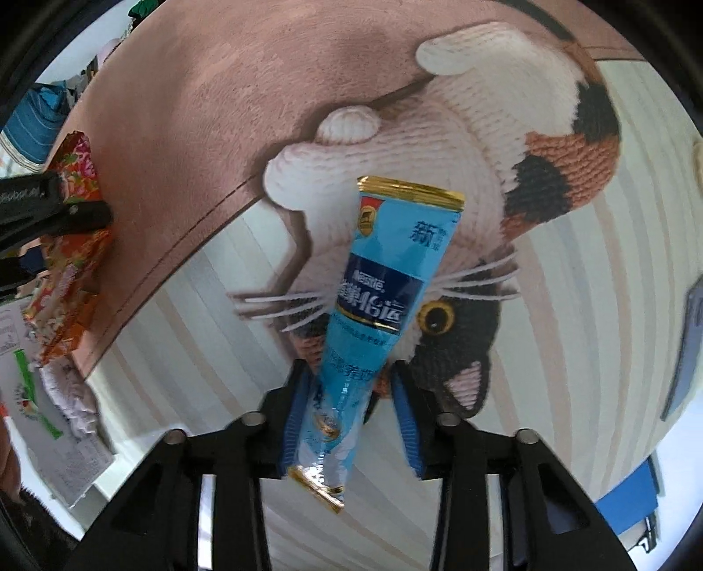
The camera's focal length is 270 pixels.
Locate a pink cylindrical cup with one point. pink cylindrical cup not visible
Give the pixel coordinates of a long blue Nestle pouch. 382,289
